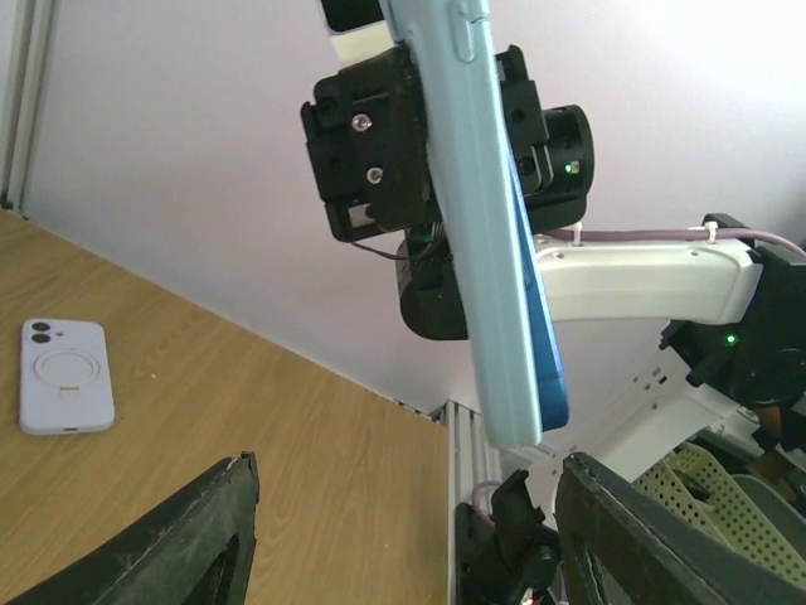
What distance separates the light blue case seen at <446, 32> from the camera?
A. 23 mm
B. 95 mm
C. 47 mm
B. 95 mm
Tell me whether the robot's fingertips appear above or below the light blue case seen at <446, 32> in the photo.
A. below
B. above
A. below
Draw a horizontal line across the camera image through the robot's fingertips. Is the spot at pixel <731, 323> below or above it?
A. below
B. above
B. above
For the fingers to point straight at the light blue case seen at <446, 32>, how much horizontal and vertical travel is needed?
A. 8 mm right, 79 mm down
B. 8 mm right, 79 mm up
B. 8 mm right, 79 mm up
